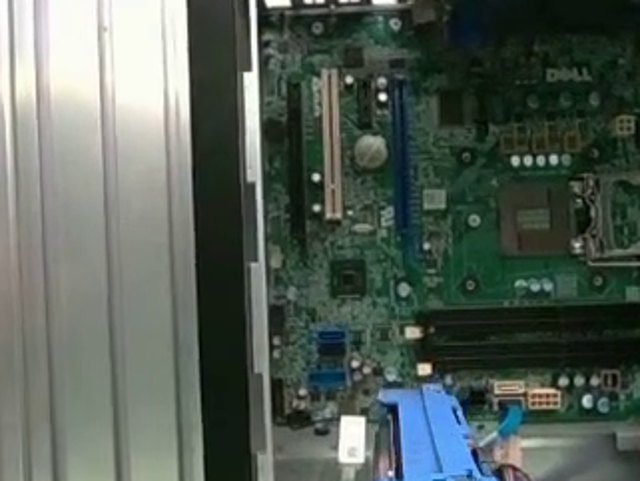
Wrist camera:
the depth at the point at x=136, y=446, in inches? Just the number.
19.4

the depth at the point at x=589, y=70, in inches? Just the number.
18.0

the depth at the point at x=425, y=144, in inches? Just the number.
18.3

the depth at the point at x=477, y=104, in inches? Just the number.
18.2

